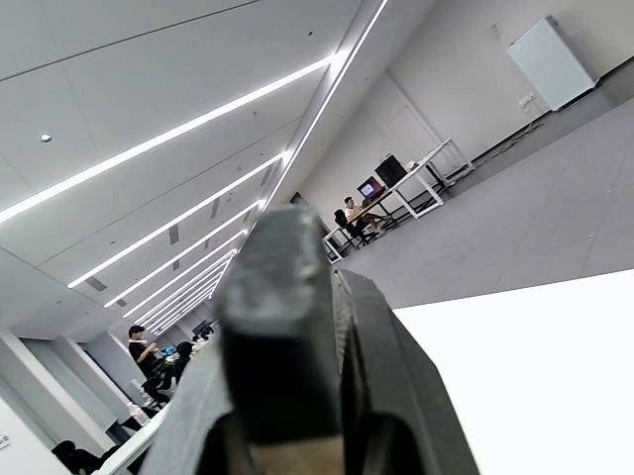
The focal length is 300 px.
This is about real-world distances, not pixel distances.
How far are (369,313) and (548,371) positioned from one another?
0.37 m

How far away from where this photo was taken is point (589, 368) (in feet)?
0.97

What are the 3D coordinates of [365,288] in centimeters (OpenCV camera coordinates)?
(1.3, 0.8, 7.7)

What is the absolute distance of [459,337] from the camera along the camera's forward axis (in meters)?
0.48

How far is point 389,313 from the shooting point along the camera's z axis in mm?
71

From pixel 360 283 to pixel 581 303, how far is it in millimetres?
426

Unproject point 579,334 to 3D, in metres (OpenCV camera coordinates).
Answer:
(0.293, 0.088, 0.333)

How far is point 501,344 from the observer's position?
1.325 ft

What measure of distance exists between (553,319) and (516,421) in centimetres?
14.5

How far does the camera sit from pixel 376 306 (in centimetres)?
7.1

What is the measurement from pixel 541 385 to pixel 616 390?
0.07 meters

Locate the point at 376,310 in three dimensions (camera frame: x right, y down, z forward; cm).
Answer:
(1.4, 1.3, 7.1)

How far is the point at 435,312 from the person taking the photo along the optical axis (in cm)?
59.2

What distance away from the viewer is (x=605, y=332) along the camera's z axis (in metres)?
0.31

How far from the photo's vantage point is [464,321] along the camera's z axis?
19.91 inches

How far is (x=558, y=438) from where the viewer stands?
266mm

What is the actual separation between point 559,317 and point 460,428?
16.71 inches

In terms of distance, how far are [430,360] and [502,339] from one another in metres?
0.42
